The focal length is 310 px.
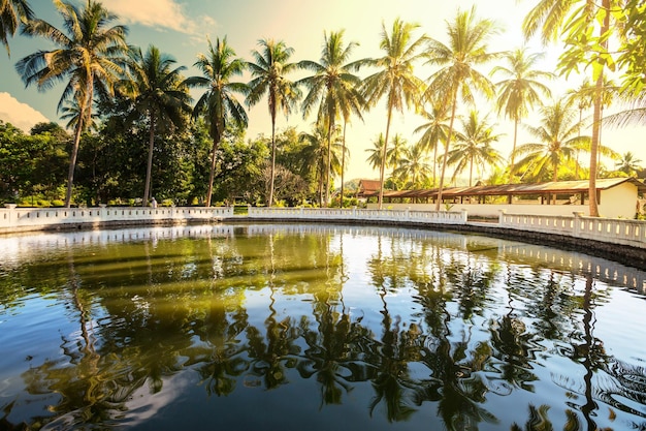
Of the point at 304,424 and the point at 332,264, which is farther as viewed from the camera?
the point at 332,264

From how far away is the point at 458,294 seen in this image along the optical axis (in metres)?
6.80

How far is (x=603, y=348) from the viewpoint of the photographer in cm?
428

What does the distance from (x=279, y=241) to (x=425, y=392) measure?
41.5ft

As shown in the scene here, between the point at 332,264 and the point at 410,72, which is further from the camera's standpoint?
the point at 410,72

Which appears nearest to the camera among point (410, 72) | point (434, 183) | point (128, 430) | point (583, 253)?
point (128, 430)

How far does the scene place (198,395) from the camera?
3.22 m

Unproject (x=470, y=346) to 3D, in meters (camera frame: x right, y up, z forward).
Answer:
(2.02, -1.80, 4.31)

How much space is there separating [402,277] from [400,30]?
2377cm

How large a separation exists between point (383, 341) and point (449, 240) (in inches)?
519

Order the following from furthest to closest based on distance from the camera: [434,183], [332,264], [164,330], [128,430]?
[434,183] > [332,264] > [164,330] > [128,430]

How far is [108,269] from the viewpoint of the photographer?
898 centimetres

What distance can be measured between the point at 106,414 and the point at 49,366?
1541 mm

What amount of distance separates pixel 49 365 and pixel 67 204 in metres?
22.4

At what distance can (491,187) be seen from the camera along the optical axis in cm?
3241

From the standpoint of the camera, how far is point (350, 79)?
26484 mm

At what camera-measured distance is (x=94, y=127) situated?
3216 centimetres

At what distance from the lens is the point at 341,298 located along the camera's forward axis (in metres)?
6.47

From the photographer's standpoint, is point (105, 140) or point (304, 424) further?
point (105, 140)

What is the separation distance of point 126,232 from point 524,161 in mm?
34836

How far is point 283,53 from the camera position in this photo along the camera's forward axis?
90.8 ft

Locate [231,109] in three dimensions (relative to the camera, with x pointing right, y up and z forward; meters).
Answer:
(-8.23, 9.57, 28.25)

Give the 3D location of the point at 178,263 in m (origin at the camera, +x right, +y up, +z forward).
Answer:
(-4.61, -1.51, 9.96)
